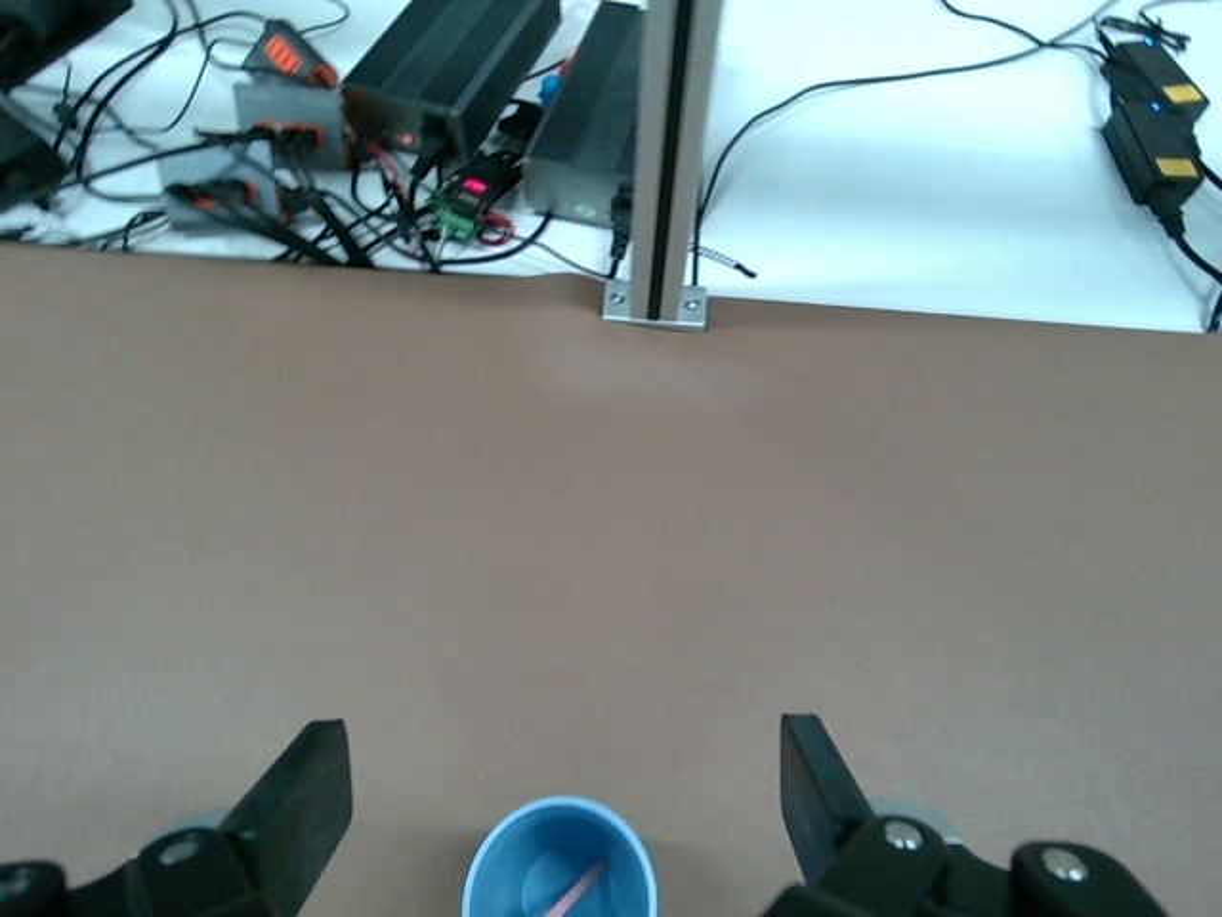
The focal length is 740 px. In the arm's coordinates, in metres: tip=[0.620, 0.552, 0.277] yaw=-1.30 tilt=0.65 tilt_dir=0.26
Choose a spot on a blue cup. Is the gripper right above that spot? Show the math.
Blue cup: at (562, 851)
Going straight down, the gripper lands at: (586, 808)
Offset right in the image ≈ -0.014 m
Offset up in the image ≈ -0.012 m
Image right, in the arm's axes = (cos(yaw), sin(yaw)) = (cos(-1.30), sin(-1.30)) = (0.267, -0.964)
Image up, in the arm's axes = (-sin(yaw), cos(yaw)) = (0.964, 0.267)
Move = offset right × image right + offset up × image up = -0.014 × (0.267, -0.964) + (-0.012) × (0.964, 0.267) = (-0.015, 0.010) m
Target = tip + move = (0.620, 0.552) + (-0.015, 0.010) = (0.605, 0.562) m
Length of the move = √((-0.015)² + 0.010²) = 0.018 m
Lined up (within 0.02 m)? 0.018 < 0.02, so yes
